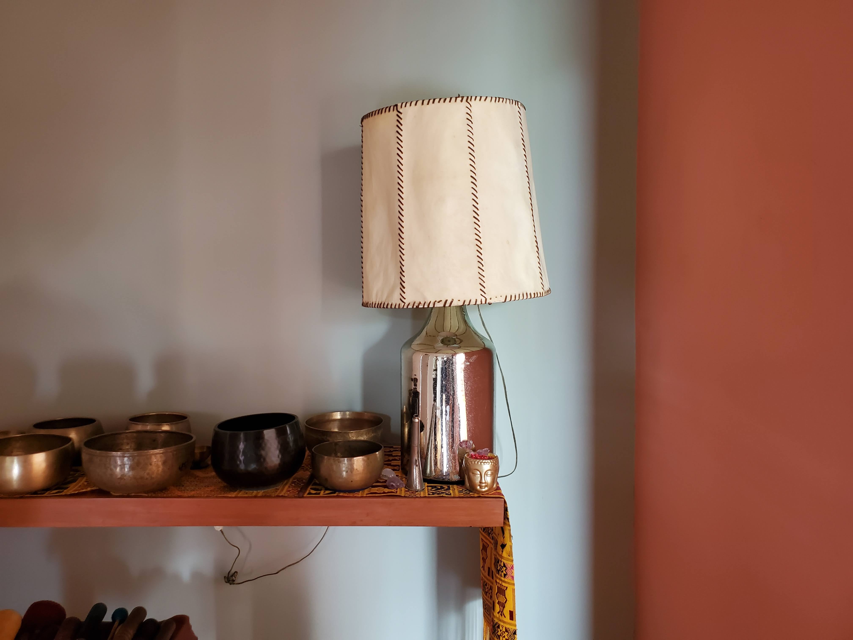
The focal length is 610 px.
Real size comparison: the table lamp versus the small brass bowl at (137, 460). Which is bigger?
The table lamp
Straight-line distance, the small brass bowl at (137, 460) to the table lamp at (447, 256)? No need to be exact.
About 23 inches
Is the table lamp's width under 4.5 inches? Yes or no?
No
